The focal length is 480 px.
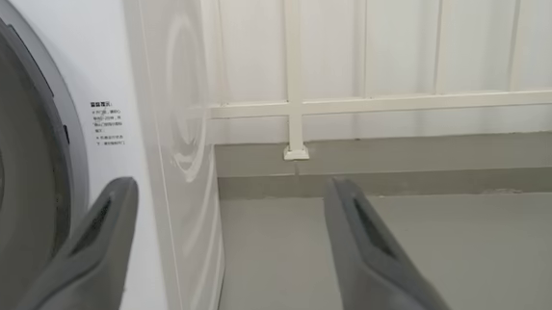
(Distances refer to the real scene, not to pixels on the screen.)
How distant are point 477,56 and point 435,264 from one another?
2.321ft

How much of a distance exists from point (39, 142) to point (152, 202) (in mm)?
133

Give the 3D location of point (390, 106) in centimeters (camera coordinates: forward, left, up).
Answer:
(149.5, -34.3, 14.7)

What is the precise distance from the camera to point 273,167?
147.0cm

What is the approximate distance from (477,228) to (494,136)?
49.0cm

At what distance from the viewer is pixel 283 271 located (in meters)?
1.077

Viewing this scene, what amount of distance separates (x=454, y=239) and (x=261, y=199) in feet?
1.727

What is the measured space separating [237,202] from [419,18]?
77.3cm

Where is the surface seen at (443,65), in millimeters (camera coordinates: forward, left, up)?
(1464, -488, 263)

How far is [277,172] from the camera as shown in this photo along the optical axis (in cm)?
143.1

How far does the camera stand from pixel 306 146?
5.290 feet

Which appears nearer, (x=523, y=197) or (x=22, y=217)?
(x=22, y=217)

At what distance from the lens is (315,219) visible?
1.297 m

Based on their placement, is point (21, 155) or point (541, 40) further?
point (541, 40)

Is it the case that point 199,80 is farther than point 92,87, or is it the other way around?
point 199,80

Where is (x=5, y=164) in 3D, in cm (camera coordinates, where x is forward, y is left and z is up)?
(46.9, 28.6, -1.0)

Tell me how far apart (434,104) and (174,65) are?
3.449 ft

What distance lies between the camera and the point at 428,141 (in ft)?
5.291

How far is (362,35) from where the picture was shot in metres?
1.507

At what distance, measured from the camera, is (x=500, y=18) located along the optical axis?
1.449 m

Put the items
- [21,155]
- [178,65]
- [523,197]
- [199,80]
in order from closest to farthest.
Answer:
[21,155] < [178,65] < [199,80] < [523,197]

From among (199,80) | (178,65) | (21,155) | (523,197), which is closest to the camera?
(21,155)

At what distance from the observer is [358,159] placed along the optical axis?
4.926ft
